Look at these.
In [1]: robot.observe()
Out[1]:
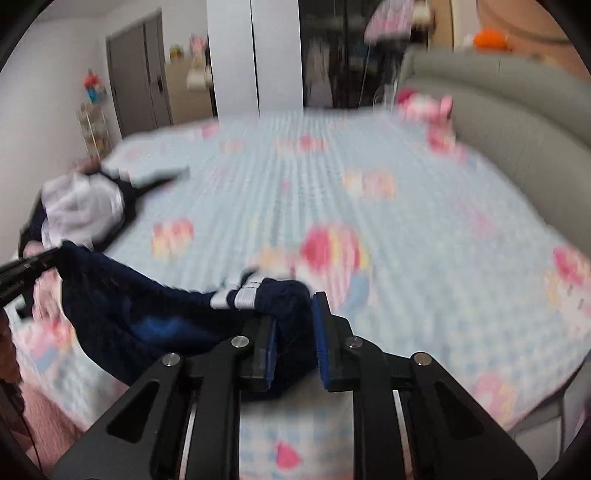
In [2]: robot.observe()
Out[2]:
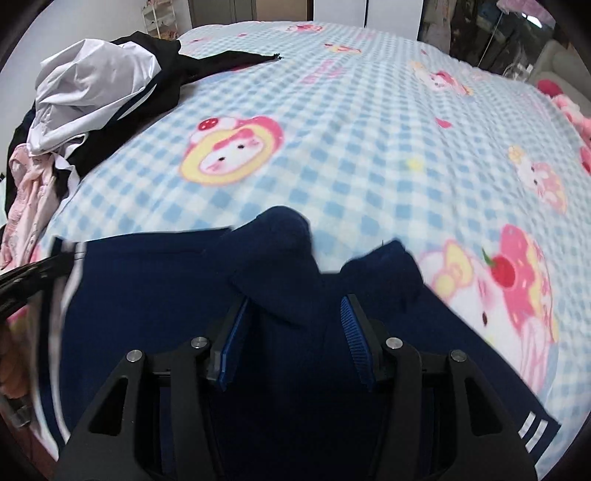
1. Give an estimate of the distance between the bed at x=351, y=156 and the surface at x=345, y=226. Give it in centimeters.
8.4 cm
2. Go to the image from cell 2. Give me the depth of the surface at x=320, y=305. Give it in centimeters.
12.1 cm
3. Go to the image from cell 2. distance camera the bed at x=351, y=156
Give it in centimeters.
19.9 cm
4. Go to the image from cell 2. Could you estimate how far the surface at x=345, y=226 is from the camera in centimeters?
15.6 cm
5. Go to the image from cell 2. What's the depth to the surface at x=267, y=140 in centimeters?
20.7 cm
